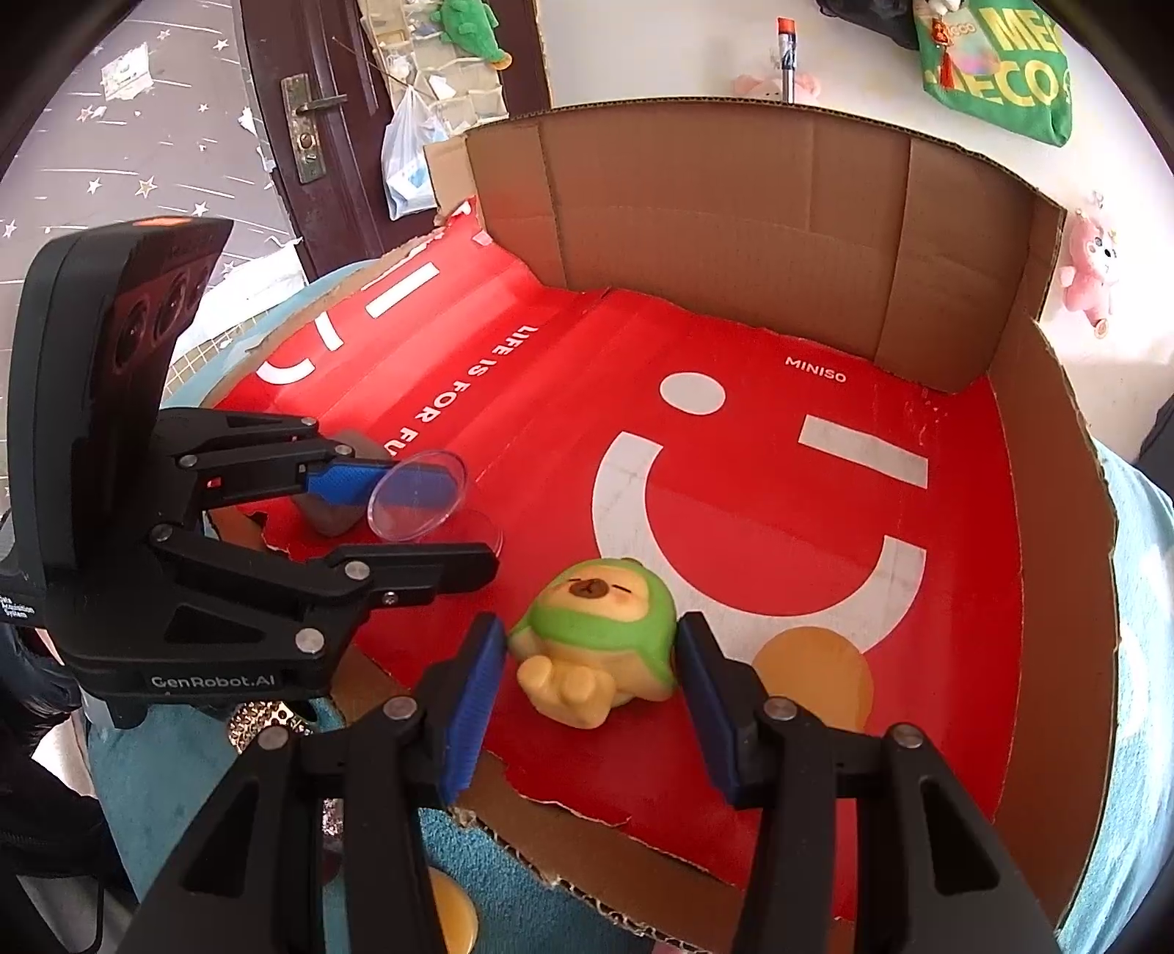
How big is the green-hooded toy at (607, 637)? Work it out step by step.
Real size ~ 4.3 cm
Opposite edges: (517, 672), (675, 611)
Size in pixels = sqrt((675 - 517)**2 + (672 - 611)**2) = 169 px
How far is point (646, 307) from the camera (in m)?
0.259
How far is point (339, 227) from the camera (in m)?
0.695
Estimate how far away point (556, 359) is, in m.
0.233
